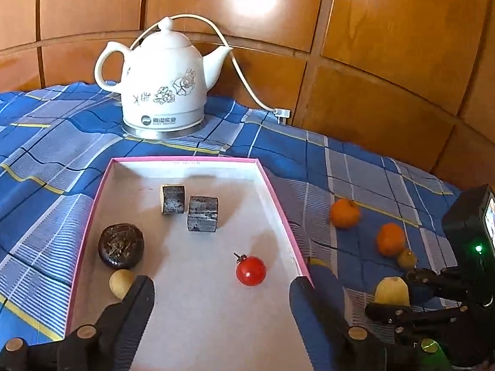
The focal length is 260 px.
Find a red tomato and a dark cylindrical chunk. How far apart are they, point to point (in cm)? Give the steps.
Red tomato: at (250, 272), depth ≈ 21.4 cm
Dark cylindrical chunk: at (202, 210), depth ≈ 24.8 cm
Gap in the image plane ≈ 6.6 cm
Depth gap = 24.8 - 21.4 = 3.4 cm
Distance = √(gap in the image plane² + depth gap²) = √(6.6² + 3.4²) = 7.4 cm
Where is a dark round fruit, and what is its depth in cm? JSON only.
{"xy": [121, 241], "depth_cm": 21.6}
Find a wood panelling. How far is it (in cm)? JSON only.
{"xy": [388, 25], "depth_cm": 34.3}
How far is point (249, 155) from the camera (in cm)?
39.4
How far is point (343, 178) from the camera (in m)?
0.40
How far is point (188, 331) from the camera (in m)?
0.19
